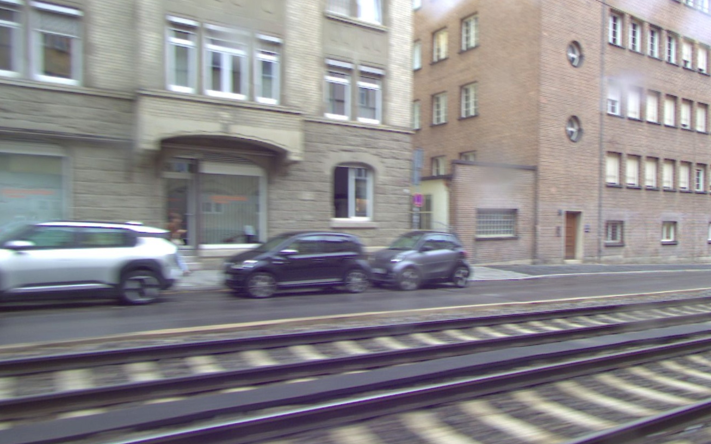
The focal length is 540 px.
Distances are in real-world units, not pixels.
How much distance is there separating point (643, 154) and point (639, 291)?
17948mm

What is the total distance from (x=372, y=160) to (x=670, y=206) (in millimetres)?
19666

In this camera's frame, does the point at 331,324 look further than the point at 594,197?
No

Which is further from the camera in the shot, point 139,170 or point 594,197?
point 594,197

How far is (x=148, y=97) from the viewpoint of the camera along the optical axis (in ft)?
47.4

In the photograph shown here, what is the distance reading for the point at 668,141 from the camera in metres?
28.6

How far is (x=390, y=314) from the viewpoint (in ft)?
29.3

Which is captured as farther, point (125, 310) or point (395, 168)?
point (395, 168)

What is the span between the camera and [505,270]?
1931 cm

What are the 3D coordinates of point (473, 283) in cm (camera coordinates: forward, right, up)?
(1511, 339, -169)

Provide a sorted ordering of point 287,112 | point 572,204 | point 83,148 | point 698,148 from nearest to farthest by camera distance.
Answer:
point 83,148
point 287,112
point 572,204
point 698,148

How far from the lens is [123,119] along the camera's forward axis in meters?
15.0

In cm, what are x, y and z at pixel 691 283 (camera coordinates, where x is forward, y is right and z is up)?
(1431, 938, -167)

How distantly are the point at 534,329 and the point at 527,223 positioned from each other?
50.5ft

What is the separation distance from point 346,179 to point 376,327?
1473 centimetres

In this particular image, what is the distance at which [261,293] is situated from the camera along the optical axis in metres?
12.1

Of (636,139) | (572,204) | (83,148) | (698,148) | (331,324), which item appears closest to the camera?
(331,324)

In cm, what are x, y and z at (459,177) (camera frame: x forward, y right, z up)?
(2120, 419, 170)

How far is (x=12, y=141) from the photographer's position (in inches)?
549

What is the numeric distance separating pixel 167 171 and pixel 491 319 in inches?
433

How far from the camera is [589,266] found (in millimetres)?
22594

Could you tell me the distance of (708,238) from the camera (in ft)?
102

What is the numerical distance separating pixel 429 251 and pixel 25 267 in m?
8.96
